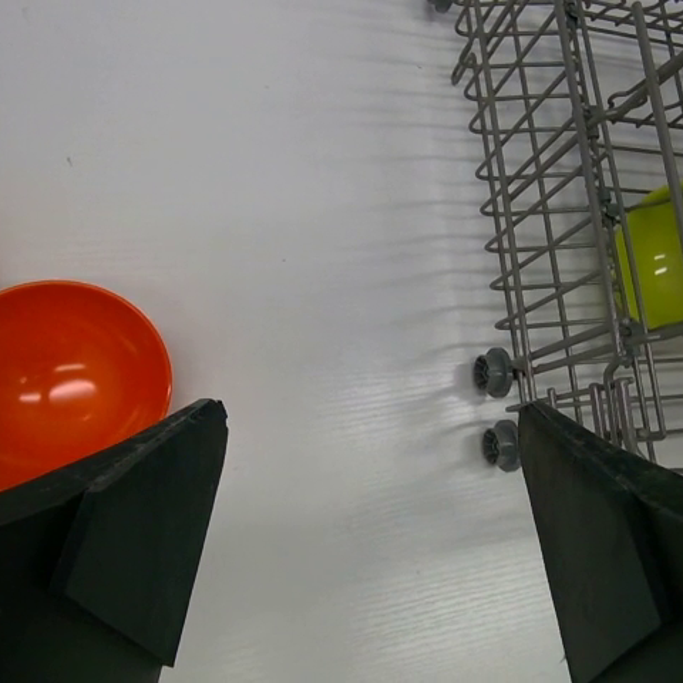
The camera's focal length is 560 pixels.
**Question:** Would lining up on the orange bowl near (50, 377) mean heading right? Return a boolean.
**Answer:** False

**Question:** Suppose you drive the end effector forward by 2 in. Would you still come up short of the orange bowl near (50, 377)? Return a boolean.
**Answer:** True

